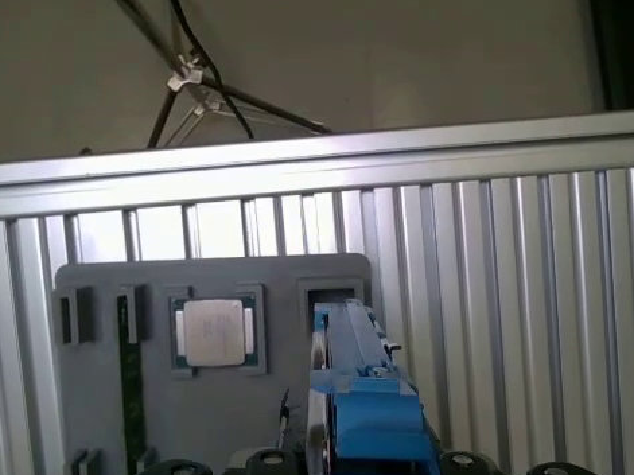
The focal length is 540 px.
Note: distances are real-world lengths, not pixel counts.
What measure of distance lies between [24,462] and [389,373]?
1.022 ft

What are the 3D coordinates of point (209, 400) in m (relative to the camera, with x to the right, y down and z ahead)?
(-0.071, 0.107, 0.344)

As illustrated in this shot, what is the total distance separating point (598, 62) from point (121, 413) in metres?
1.217

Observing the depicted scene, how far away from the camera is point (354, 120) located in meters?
1.131

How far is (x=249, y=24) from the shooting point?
3.769 ft

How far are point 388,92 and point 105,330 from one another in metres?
0.924

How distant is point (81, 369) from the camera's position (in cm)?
34.1

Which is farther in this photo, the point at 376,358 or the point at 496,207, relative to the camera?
the point at 496,207

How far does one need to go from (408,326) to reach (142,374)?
0.182 m

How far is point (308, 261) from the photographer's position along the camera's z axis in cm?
35.6

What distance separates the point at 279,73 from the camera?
114.0 cm

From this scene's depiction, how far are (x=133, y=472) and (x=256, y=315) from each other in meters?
0.127

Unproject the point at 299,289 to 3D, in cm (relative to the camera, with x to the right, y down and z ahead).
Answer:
(-1.1, 3.4, 34.5)

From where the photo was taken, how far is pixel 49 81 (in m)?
1.161

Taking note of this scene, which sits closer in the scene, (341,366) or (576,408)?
(341,366)

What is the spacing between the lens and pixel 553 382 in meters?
0.370

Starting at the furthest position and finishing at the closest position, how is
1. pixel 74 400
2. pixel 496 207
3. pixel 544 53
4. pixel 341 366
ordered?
1. pixel 544 53
2. pixel 496 207
3. pixel 74 400
4. pixel 341 366

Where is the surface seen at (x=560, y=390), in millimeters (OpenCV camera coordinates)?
(171, 108, 370)

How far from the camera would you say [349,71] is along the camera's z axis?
1144mm

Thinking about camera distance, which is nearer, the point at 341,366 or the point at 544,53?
the point at 341,366

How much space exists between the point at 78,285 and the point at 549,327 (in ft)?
1.062

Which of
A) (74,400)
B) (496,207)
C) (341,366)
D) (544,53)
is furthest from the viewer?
(544,53)

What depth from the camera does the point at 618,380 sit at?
371 mm
